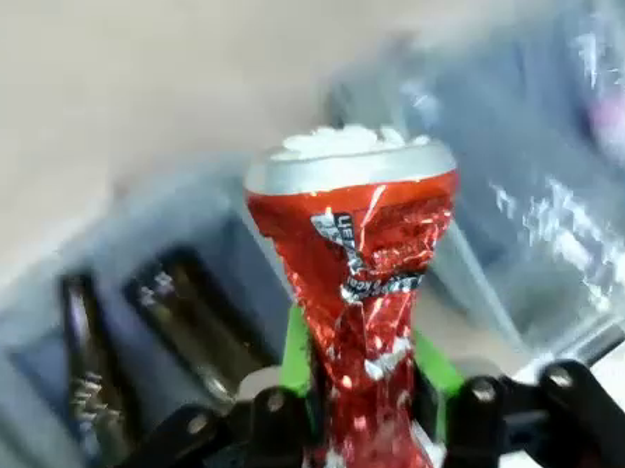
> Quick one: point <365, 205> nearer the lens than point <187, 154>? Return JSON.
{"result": true}
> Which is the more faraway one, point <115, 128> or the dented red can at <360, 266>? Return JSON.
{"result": "point <115, 128>"}
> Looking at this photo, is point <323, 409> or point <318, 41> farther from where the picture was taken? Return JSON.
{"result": "point <318, 41>"}
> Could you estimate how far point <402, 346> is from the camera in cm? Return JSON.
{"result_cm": 11.8}
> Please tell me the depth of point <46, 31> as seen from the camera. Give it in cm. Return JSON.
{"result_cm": 31.5}
